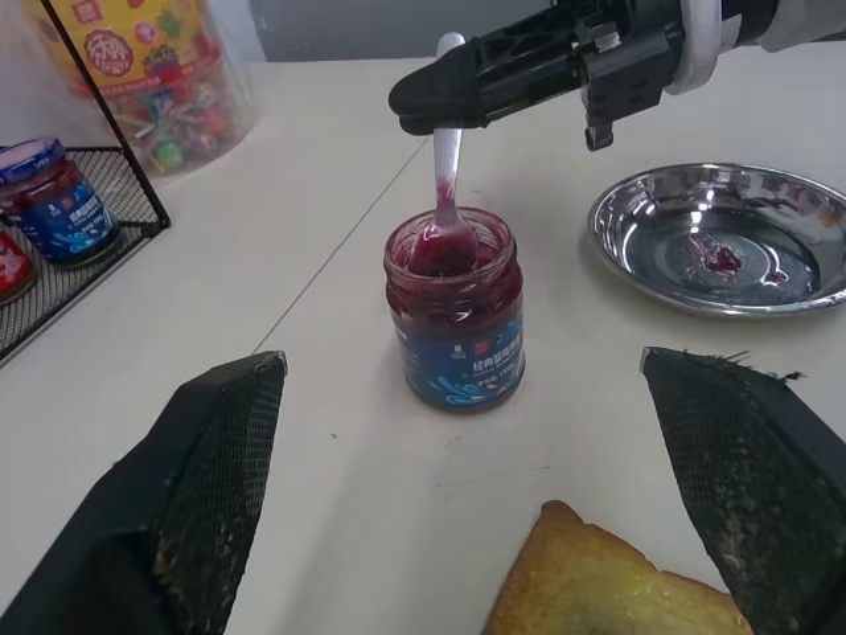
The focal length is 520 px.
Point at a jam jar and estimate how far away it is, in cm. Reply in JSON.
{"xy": [459, 323], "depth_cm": 21.3}
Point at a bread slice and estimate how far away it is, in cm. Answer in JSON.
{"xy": [576, 581], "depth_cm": 16.7}
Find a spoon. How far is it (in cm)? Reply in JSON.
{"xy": [444, 250], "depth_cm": 22.6}
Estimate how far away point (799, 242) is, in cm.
29.5
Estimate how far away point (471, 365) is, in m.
0.23
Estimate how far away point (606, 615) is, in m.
0.16
